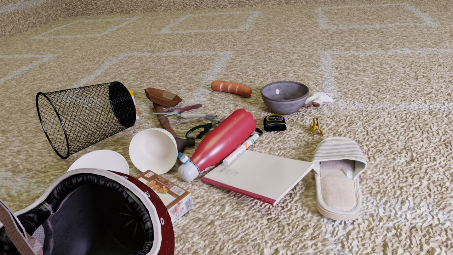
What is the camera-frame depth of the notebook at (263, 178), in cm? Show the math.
Edges: (201, 179), (312, 163)
True size across the view ≈ 24.5 cm
Apparent size = √((312 - 201)² + (179 - 163)²) = 112 px
Focal length ≈ 320 px
Depth = focal length × true size / apparent size = 320 × 24.5 / 112 = 70.0 cm
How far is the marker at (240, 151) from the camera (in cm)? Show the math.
Edges: (223, 164), (258, 134)
True size across the view ≈ 11.4 cm
Apparent size = √((258 - 223)² + (164 - 134)²) = 46 px
Depth = focal length × true size / apparent size = 320 × 11.4 / 46 = 79.3 cm
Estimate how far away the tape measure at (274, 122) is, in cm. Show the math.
Edges: (263, 123), (285, 123)
True size across the view ≈ 6.2 cm
Apparent size = 285 - 263 = 22 px
Depth = focal length × true size / apparent size = 320 × 6.2 / 22 = 90.2 cm
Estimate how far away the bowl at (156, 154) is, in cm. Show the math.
Edges: (128, 151), (177, 151)
True size across the view ≈ 11.9 cm
Apparent size = 177 - 128 = 49 px
Depth = focal length × true size / apparent size = 320 × 11.9 / 49 = 77.7 cm
